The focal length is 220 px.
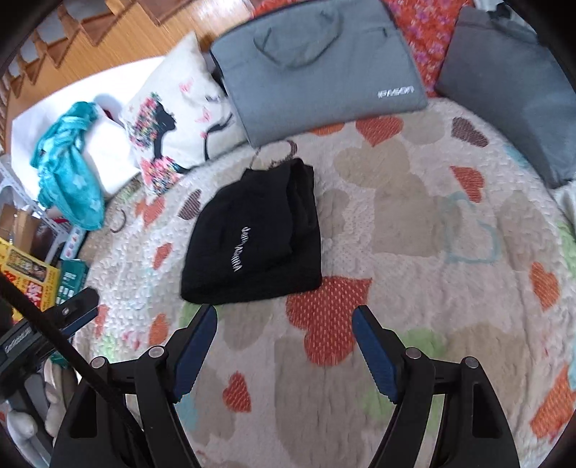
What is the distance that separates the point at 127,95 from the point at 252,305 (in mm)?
861

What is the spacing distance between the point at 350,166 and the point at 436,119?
20.4 cm

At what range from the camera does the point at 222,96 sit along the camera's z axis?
40.1cm

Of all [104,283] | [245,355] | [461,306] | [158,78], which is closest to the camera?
[461,306]

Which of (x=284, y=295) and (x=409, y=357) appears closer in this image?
(x=409, y=357)

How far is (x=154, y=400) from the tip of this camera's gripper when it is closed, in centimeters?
9.3

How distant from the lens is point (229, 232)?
0.887 feet

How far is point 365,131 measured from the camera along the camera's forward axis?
0.326 metres

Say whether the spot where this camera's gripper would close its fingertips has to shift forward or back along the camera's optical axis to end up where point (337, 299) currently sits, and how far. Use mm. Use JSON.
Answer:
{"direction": "forward", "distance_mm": 86}

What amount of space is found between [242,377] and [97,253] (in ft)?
2.106

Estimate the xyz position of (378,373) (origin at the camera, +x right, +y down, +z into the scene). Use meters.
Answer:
(0.037, 0.049, 0.071)

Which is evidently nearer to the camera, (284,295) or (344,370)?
(344,370)

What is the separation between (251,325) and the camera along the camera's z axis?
0.790ft

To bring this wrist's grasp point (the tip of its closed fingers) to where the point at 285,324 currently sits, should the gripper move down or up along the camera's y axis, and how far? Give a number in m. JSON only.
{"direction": "down", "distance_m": 0.044}

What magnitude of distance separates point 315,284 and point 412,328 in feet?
0.350

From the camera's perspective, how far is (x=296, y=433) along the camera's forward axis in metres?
0.158

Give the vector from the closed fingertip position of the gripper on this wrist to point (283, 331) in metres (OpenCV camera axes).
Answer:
(-0.002, 0.051, 0.092)

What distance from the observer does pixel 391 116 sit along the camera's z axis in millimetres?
318

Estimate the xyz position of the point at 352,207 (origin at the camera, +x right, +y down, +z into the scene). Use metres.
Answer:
(0.085, -0.050, 0.263)

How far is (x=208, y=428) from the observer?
0.191m

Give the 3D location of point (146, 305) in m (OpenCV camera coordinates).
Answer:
(-0.267, 0.110, 0.359)

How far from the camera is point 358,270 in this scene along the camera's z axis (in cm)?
22.1

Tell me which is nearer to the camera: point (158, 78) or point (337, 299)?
point (337, 299)

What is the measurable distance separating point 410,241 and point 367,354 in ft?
0.564

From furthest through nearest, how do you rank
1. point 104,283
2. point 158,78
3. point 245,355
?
point 104,283, point 158,78, point 245,355

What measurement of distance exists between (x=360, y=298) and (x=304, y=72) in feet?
1.308

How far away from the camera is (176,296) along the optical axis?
0.334 meters
